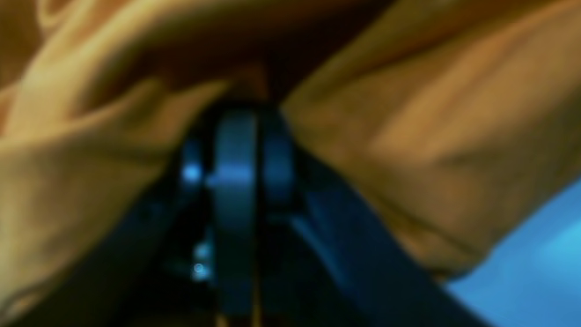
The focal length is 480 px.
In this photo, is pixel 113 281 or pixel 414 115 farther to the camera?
pixel 414 115

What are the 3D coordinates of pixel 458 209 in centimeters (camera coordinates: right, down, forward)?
(3.5, 1.0, 10.6)

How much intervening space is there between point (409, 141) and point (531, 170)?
0.084 feet

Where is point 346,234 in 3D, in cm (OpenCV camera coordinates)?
(0.9, 1.1, 7.8)

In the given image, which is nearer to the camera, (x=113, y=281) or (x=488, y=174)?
(x=113, y=281)

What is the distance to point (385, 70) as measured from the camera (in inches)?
4.32

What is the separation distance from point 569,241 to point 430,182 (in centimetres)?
3.9

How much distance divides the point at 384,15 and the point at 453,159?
3.4cm

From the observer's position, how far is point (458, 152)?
10.2 centimetres

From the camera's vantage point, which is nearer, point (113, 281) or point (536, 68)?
point (113, 281)

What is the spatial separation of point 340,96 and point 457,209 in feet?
0.115

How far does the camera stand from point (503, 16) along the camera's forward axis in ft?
0.347

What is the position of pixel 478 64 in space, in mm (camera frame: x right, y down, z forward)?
(39, -21, 106)

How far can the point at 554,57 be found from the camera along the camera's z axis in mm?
100

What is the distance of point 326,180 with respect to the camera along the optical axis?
92 millimetres

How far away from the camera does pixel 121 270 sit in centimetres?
7.0

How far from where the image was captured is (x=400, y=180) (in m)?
0.106

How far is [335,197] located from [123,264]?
0.038 metres

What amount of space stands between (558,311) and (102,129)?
11.3cm

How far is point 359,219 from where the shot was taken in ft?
0.268

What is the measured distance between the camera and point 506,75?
4.03 inches
